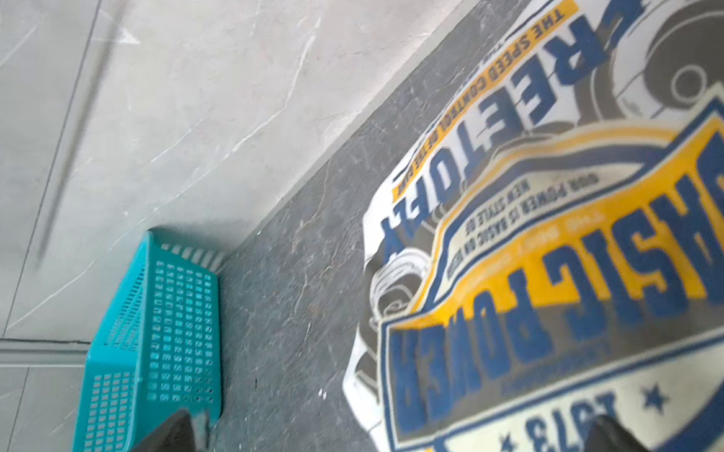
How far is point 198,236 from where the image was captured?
1.972 feet

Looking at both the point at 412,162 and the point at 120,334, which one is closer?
the point at 412,162

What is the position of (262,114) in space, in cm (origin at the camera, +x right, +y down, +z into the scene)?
(-9.8, -10.7, 42.4)

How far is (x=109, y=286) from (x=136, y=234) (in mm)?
176

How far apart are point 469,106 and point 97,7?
292mm

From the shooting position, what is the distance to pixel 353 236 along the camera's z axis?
1.265ft

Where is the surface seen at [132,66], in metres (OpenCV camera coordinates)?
(-0.193, -0.129, 0.363)

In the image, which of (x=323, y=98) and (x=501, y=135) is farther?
(x=323, y=98)

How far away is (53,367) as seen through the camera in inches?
34.37

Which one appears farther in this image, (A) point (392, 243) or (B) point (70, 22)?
(B) point (70, 22)

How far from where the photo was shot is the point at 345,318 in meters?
0.37

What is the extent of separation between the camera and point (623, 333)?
128 millimetres

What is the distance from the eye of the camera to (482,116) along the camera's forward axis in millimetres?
195

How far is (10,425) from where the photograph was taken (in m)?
0.81

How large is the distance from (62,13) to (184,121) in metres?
0.12

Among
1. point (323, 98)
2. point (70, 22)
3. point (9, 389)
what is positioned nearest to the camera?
point (70, 22)

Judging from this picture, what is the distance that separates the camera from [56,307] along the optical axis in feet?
2.45

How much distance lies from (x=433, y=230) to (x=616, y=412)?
0.10 meters

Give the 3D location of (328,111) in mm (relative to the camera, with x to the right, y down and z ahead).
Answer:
(-33, -112, 426)

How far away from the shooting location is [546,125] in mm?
165

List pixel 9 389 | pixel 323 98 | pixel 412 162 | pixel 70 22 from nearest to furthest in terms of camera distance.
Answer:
pixel 412 162
pixel 70 22
pixel 323 98
pixel 9 389

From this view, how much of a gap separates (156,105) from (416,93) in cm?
24.4

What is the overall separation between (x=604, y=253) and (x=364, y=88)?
0.31 m
